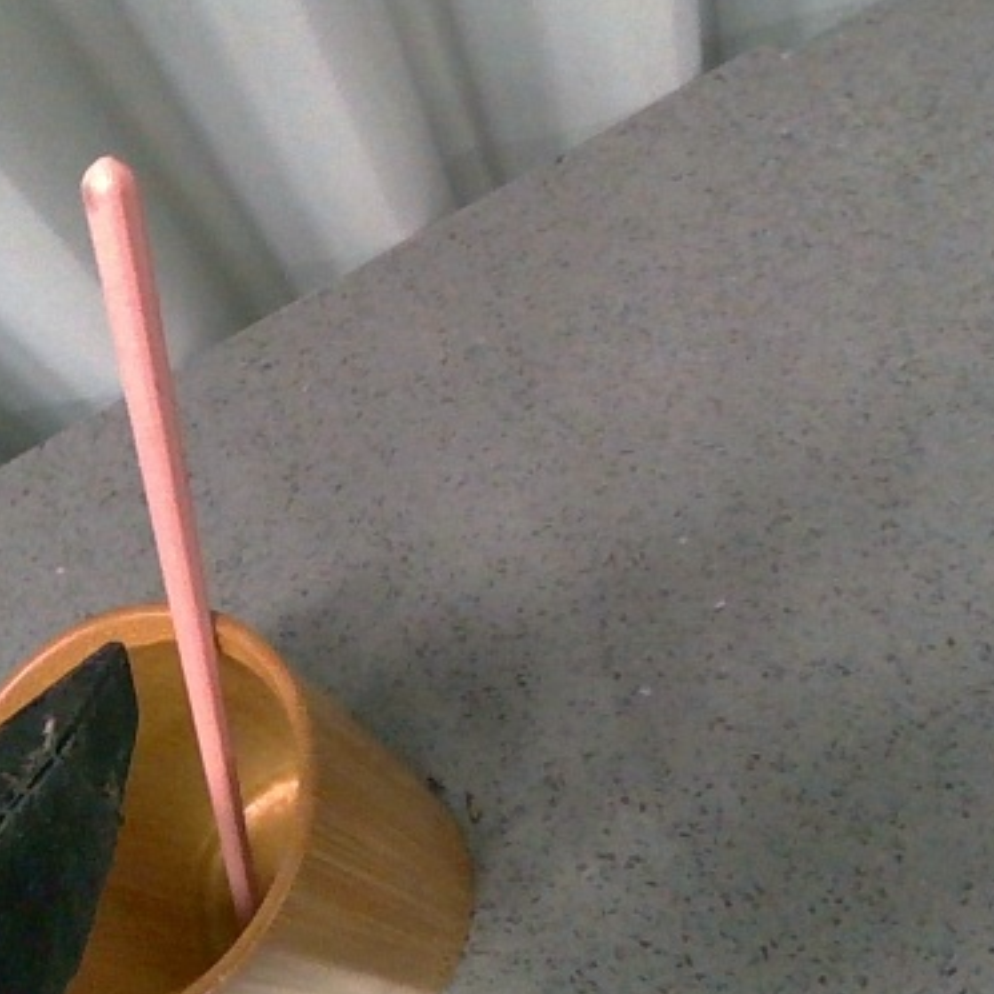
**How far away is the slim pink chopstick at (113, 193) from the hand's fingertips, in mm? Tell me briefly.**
Approximately 109 millimetres.

